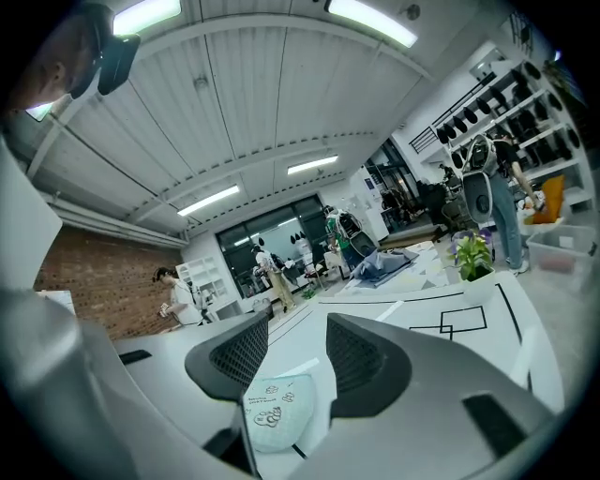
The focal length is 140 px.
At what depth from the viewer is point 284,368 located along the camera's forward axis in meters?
0.310

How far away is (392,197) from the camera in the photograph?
4.522 m

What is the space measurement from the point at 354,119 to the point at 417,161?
518.5 centimetres

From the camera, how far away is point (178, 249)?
3318 millimetres

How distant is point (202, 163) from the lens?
1.774 m

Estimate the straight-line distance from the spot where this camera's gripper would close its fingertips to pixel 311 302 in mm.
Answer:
573

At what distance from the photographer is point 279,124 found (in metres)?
1.750

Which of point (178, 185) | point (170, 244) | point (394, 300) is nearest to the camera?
point (394, 300)

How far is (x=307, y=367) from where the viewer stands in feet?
0.945

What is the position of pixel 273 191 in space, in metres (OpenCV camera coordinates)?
(-0.673, -1.482, 3.862)

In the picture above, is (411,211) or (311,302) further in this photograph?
(411,211)

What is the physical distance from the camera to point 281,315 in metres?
2.647

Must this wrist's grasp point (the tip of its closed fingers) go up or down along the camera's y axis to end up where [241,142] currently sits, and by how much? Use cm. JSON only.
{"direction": "up", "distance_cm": 158.3}

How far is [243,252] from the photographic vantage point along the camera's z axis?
3960 mm

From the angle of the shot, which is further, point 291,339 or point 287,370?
point 291,339

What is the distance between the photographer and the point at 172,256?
291.7 cm

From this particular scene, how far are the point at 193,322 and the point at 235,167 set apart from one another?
2.359 metres

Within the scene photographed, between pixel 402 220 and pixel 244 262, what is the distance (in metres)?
5.635

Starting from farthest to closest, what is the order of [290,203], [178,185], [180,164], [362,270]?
1. [290,203]
2. [178,185]
3. [180,164]
4. [362,270]

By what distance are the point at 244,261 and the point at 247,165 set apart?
267.5 centimetres

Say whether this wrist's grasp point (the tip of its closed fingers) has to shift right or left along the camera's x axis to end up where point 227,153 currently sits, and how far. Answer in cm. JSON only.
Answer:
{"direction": "left", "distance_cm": 107.8}

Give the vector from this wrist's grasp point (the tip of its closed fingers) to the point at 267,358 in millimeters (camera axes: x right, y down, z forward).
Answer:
(-88, 323, 276)

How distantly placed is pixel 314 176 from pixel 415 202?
427.7cm

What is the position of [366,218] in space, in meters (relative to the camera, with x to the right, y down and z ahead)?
(2.068, -0.740, 3.945)

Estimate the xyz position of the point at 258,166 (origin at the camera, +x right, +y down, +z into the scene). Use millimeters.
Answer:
(-761, -1526, 2536)

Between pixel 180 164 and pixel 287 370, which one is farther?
pixel 180 164

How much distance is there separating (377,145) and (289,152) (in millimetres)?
2772
